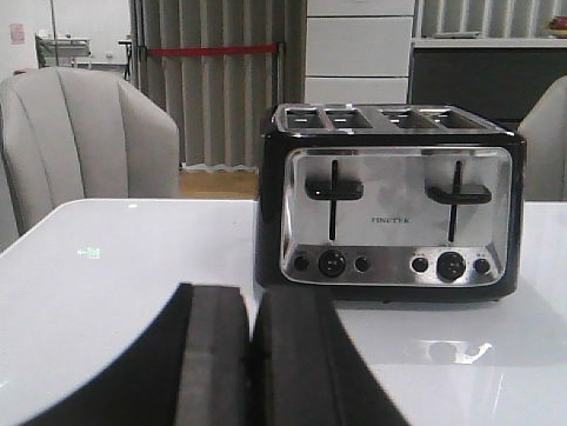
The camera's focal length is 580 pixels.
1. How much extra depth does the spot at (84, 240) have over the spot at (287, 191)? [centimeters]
20.7 cm
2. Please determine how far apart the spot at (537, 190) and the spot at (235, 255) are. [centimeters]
125.7 cm
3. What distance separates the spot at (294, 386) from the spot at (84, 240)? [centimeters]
73.0 cm
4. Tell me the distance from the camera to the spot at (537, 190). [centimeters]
169.8 cm
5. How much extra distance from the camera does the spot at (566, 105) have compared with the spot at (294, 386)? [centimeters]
158.7 cm
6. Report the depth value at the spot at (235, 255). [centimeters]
72.1 cm
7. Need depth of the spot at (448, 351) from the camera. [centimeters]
51.7 cm
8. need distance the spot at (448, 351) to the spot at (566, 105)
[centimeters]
139.1 cm
